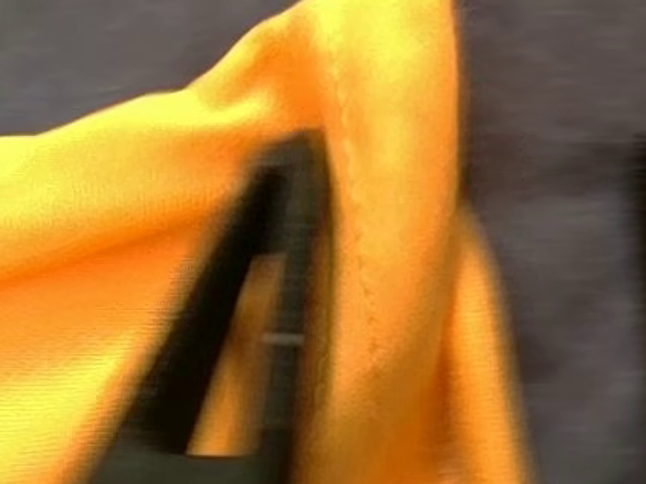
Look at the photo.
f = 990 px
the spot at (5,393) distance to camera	0.123 meters
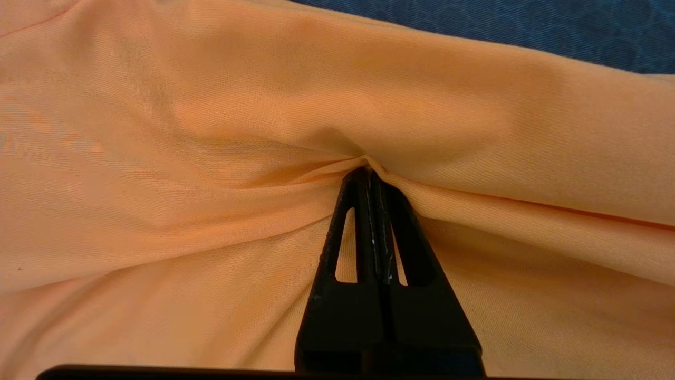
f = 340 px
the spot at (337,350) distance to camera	0.067 meters
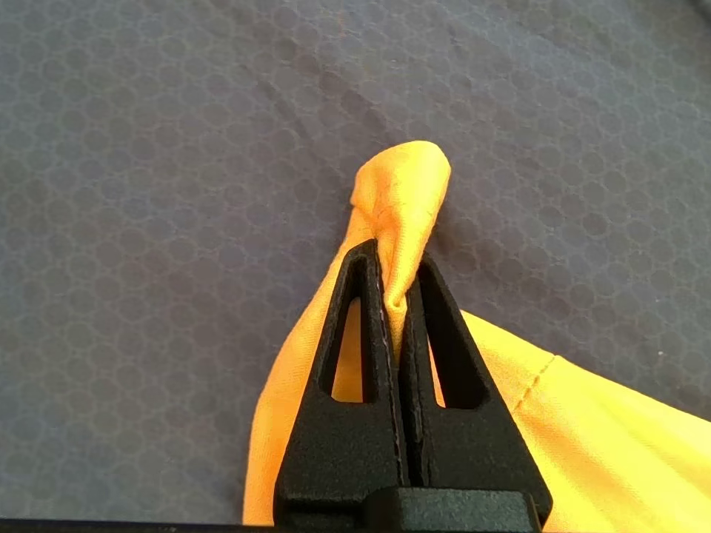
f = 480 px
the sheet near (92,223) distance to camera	0.132 meters
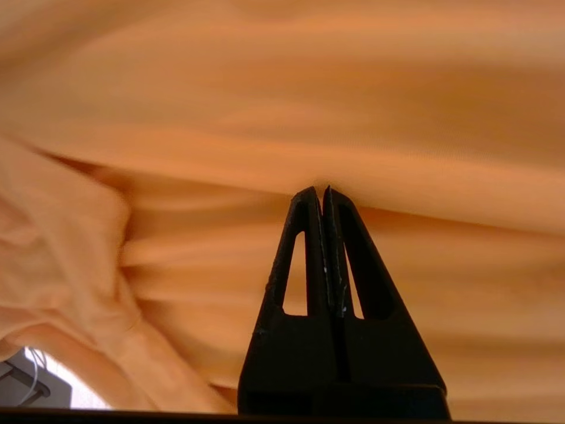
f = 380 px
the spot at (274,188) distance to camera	0.137 meters
